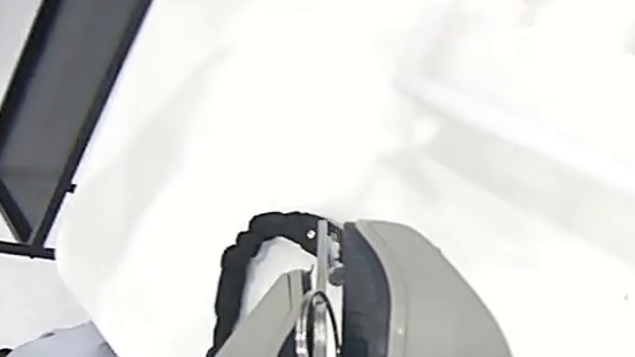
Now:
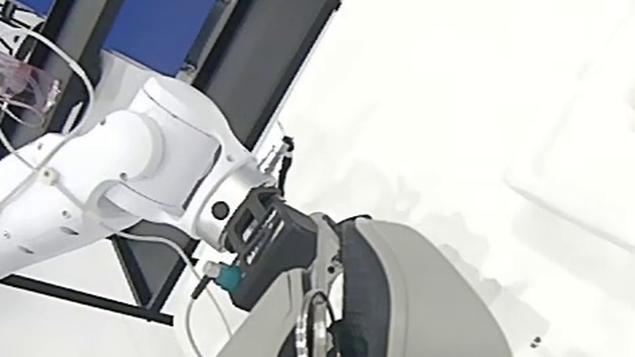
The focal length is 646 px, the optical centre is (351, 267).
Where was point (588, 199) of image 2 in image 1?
[481, 101]
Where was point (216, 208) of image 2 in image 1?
moved
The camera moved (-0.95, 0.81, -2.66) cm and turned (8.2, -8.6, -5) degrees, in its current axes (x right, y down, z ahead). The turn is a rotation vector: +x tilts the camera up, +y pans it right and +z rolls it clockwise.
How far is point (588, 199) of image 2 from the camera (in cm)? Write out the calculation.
Same point in image 1: (481, 101)
Lens distortion: small
Corrected for the turn = (481, 101) rotated by (-8.2, 8.6, 5) degrees = (592, 208)
Disparity in y = 208 - 199 = 9 px, too small to triangulate
Depth ≈ 43.2 cm
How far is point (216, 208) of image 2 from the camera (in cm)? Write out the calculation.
Same point in image 1: it moved, so can't triangulate
Depth ≈ 47.2 cm
